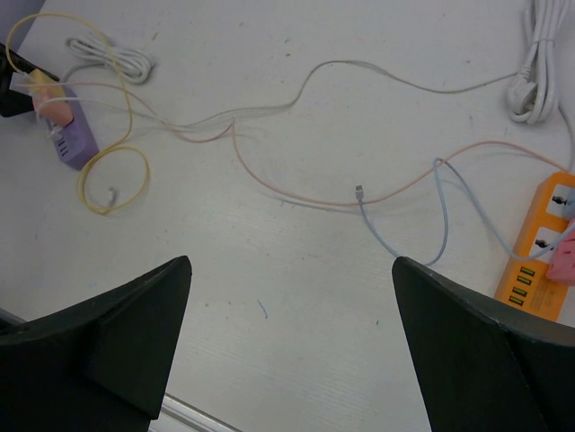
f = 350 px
Input: What distance separates the spot at (190, 208) from the camera, in m? Just the number.
Output: 0.491
Input: Need depth of the spot at (375, 175) from the camera. Report lengths in m. Just the number.
Output: 0.437
Input: Which one is more distant from the lens: the spot at (147, 243) or the spot at (489, 188)?
Output: spot at (147, 243)
Input: Say how far the spot at (147, 243) is from the spot at (278, 121). Report lengths in m. Just the number.
Output: 0.250
Input: Where along the depth axis is the spot at (419, 238), counting from the camera, in m? Just the number.
Output: 0.404
Input: Checking: how far is the spot at (278, 121) from my camera right now, in m? Just the number.
Output: 0.493
